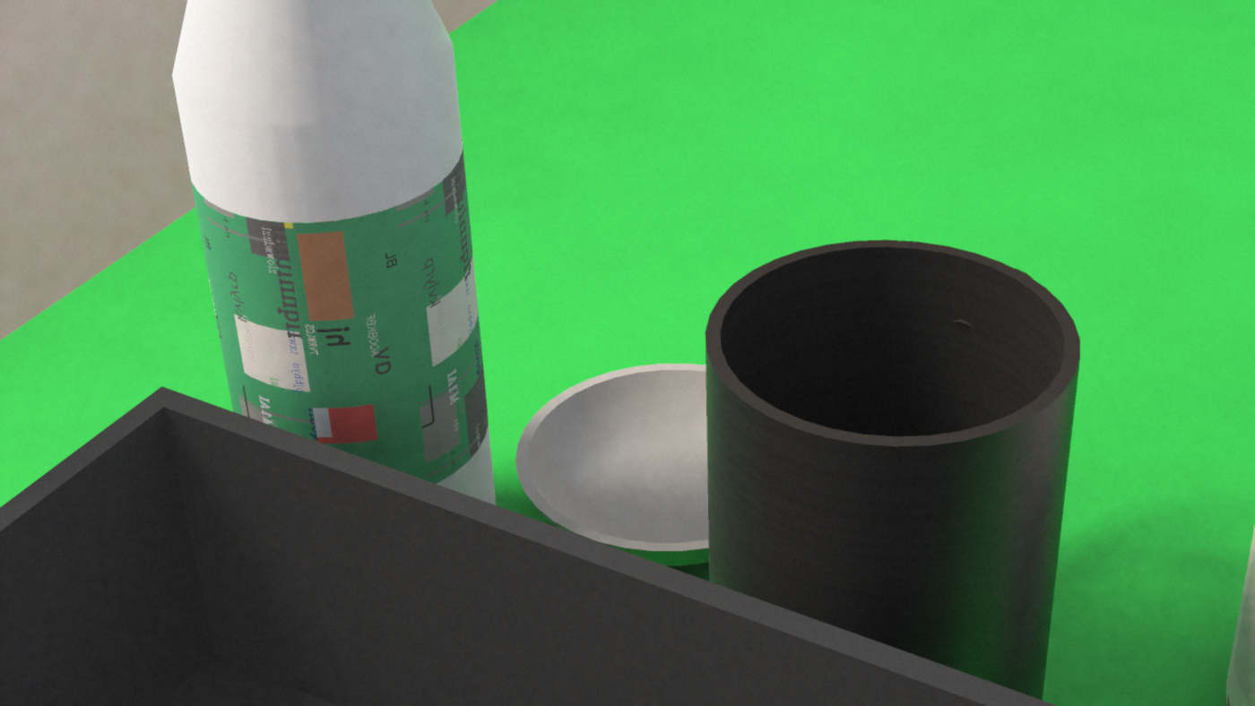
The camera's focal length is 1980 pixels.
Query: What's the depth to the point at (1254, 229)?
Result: 619 millimetres
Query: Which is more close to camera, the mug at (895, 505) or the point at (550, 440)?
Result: the mug at (895, 505)
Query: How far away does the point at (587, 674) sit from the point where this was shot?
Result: 399 millimetres
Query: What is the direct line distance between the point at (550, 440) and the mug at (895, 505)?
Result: 160 millimetres
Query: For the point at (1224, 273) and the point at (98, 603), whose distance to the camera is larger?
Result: the point at (1224, 273)
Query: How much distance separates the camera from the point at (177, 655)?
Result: 457 millimetres
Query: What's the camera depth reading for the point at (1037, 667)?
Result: 419 millimetres
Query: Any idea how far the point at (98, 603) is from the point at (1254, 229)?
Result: 376 millimetres
